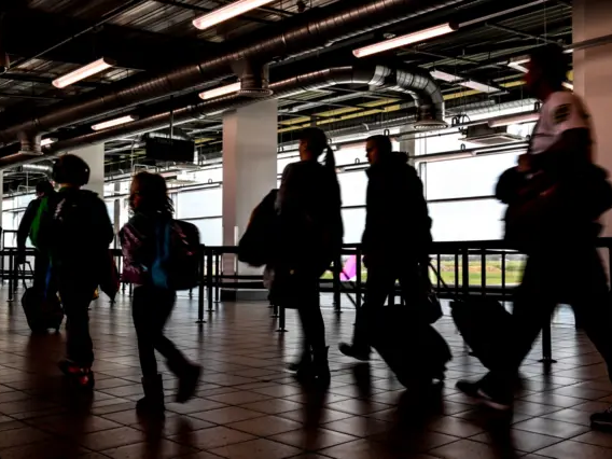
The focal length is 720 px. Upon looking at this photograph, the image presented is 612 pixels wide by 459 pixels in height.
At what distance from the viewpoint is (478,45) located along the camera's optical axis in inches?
454

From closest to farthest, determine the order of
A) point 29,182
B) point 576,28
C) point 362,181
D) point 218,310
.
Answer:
point 576,28 → point 218,310 → point 362,181 → point 29,182

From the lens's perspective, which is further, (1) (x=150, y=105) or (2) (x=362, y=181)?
(2) (x=362, y=181)

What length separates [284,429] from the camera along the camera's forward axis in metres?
2.81

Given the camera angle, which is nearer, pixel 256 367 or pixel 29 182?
pixel 256 367

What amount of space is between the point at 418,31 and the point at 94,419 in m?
6.21

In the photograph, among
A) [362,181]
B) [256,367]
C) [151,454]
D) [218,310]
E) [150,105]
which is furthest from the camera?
[362,181]

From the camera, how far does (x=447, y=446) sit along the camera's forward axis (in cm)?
251

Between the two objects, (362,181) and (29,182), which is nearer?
(362,181)

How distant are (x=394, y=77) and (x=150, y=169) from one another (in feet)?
51.4

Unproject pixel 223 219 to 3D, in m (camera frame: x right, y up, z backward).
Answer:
(-1.50, 0.19, -13.20)

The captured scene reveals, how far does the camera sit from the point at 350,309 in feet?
31.2

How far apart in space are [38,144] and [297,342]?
415 inches

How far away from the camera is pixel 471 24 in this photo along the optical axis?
8887 mm

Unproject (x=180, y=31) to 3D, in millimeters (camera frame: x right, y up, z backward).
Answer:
(-1879, 2961, -10854)

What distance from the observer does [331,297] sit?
42.8ft

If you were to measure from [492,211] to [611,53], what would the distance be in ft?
30.4

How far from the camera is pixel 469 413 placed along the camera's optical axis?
3065 millimetres

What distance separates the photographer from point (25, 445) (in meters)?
2.58

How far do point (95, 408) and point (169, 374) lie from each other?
99 centimetres

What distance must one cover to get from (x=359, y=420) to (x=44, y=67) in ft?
38.7

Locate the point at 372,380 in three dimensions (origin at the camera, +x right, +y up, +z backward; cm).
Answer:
(36, -82, -389)

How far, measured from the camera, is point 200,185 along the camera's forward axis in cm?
2386
